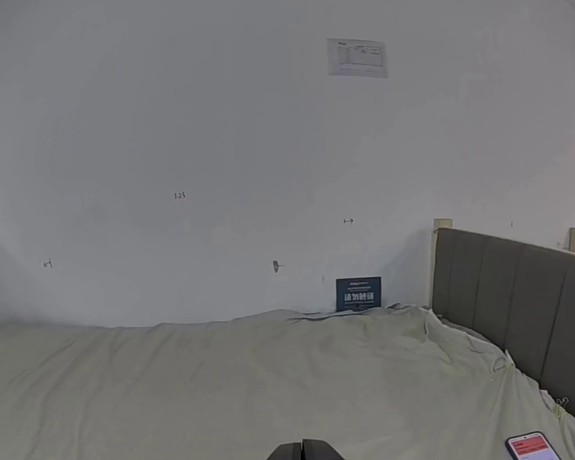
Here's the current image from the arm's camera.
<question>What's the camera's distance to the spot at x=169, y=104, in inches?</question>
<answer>About 45.3 inches.</answer>
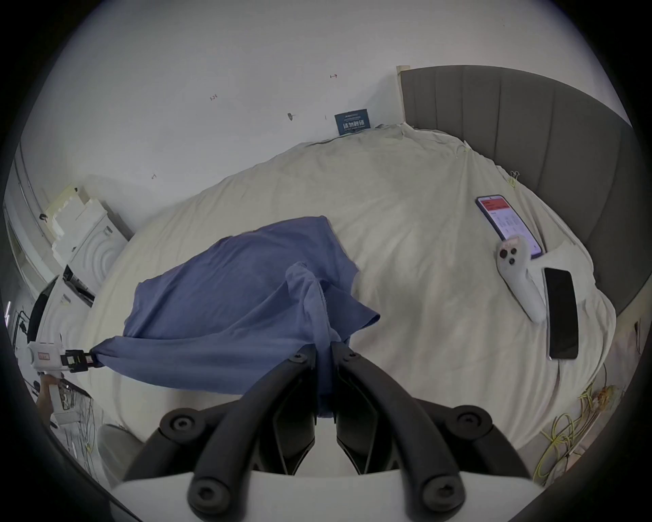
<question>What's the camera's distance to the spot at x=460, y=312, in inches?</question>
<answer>About 8.0 inches.</answer>
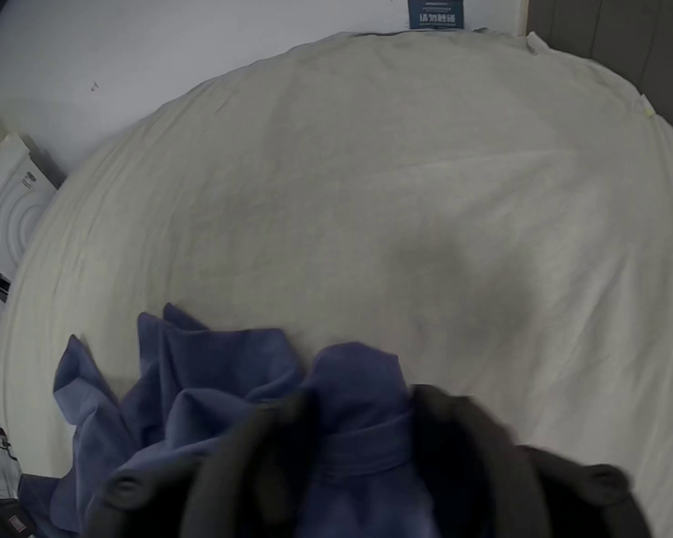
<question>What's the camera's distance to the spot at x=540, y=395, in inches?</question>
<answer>About 4.0 inches.</answer>
